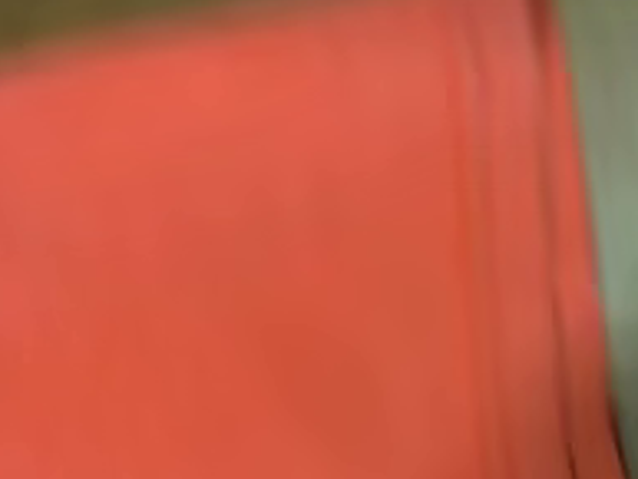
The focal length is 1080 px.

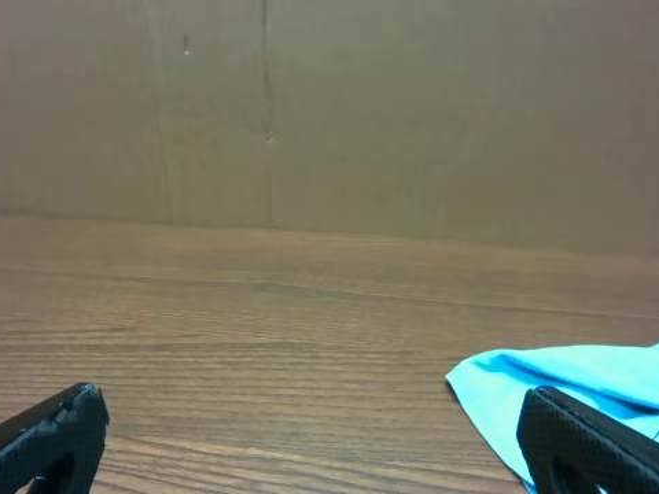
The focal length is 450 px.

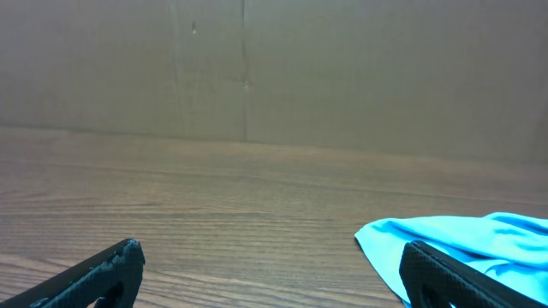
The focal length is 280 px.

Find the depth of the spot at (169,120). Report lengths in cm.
64.5
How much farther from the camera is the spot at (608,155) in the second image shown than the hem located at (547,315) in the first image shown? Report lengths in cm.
35.1
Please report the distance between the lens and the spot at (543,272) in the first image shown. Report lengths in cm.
22.2
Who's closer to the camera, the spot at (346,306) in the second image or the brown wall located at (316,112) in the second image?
spot at (346,306) in the second image
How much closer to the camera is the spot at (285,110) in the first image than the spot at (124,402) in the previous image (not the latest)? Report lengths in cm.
8.7
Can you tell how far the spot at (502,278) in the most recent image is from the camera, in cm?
28.8
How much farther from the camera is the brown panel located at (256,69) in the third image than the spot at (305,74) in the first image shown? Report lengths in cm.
33.1
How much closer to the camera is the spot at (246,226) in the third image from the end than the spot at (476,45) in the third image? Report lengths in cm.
26.9
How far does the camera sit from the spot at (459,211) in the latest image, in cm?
42.5
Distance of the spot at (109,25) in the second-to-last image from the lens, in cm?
53.7
